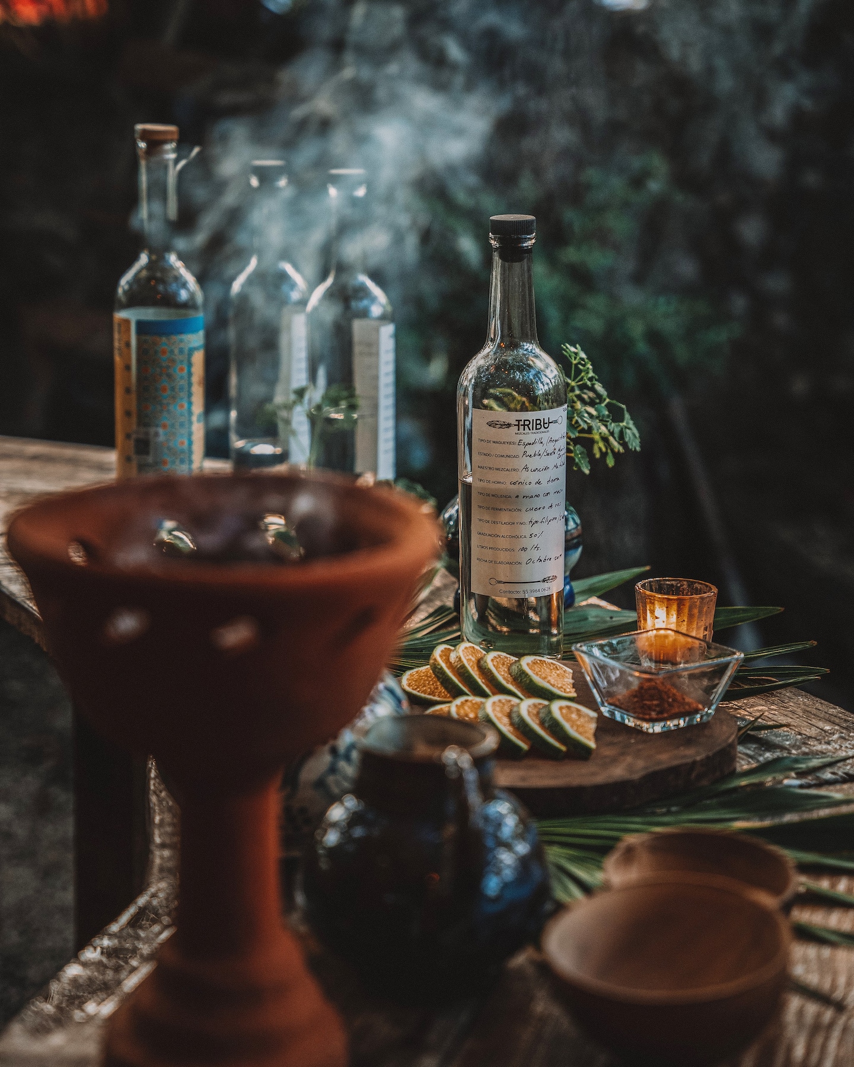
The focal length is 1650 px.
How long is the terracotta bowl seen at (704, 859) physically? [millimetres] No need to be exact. 97 mm
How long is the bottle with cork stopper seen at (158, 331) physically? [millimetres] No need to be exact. 299 mm
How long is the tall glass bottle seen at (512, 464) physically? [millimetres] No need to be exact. 305 mm
